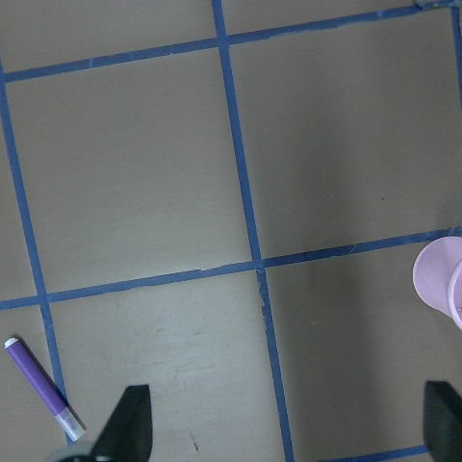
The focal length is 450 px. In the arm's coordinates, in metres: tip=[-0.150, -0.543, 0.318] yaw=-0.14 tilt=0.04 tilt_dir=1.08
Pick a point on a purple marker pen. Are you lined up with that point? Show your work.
Purple marker pen: at (12, 346)
Going straight down, the gripper lands at: (259, 263)
Gap right in the picture ~ -0.270 m
Gap up in the picture ~ -0.084 m
Picture right, in the arm's axes = (cos(yaw), sin(yaw)) = (cos(-0.14), sin(-0.14)) = (0.990, -0.140)
Picture up, in the arm's axes = (-sin(yaw), cos(yaw)) = (0.140, 0.990)
Move = gap right * picture right + gap up * picture up = -0.270 * (0.990, -0.140) + (-0.084) * (0.140, 0.990) = (-0.279, -0.045) m
Target = tip + move = (-0.150, -0.543) + (-0.279, -0.045) = (-0.429, -0.588) m
Distance to move = sqrt((-0.279)**2 + (-0.045)**2) = 0.283 m
Lined up (within 0.02 m)? 0.283 >= 0.02, so no
